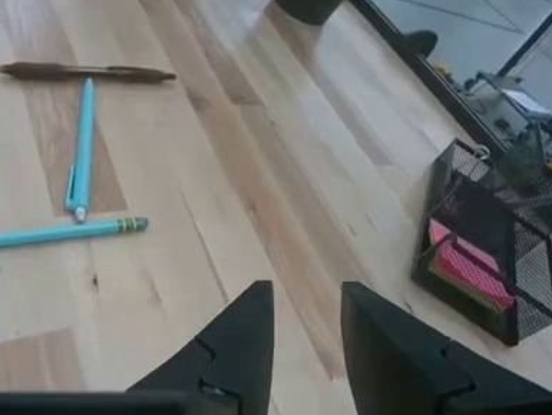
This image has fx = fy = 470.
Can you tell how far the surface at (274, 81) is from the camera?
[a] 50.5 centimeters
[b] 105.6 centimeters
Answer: a
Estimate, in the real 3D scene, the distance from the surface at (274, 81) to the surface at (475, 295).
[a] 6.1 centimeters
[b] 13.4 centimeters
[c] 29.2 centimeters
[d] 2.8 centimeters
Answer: c
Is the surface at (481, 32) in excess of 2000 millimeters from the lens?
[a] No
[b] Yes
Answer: b
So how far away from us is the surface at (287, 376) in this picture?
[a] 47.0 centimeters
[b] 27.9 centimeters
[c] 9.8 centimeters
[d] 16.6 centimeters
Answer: b
